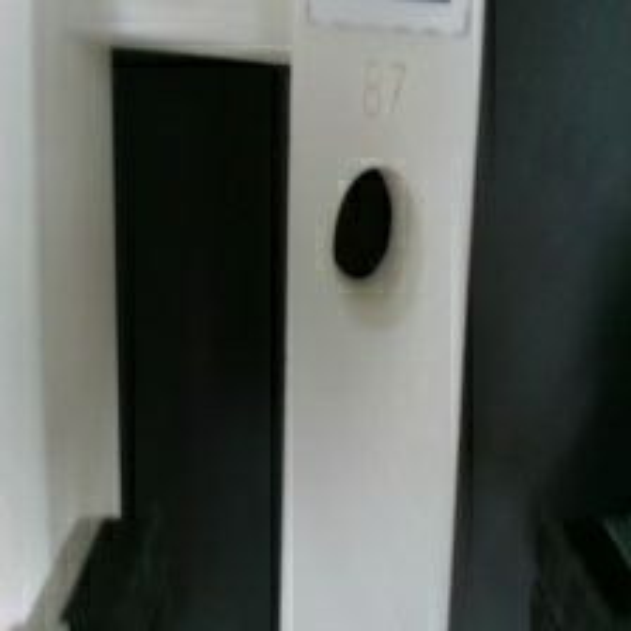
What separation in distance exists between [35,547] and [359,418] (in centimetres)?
5.7

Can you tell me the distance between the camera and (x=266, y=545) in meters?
0.111

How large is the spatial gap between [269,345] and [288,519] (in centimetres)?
3.3

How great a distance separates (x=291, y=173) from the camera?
0.073 metres

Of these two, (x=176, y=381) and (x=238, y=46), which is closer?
(x=238, y=46)

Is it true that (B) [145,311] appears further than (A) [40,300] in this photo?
Yes

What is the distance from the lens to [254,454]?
0.356ft

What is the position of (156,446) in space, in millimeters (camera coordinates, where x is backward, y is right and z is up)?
(-107, -39, -18)

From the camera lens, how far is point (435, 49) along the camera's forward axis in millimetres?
72

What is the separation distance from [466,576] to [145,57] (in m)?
0.103

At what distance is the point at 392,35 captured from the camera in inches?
2.81

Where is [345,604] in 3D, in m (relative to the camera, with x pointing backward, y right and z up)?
(-0.080, 0.004, -0.030)

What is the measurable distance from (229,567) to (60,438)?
45mm

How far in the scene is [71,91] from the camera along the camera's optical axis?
81mm

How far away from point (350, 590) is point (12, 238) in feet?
0.215

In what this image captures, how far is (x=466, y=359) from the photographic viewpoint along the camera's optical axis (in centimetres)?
10.8

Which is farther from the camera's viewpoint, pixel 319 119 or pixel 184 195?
pixel 184 195

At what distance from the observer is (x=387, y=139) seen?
0.239ft

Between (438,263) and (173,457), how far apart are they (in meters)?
0.069

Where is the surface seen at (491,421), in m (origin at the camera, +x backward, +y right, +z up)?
(-0.109, 0.042, -0.015)

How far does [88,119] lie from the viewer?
0.288 ft
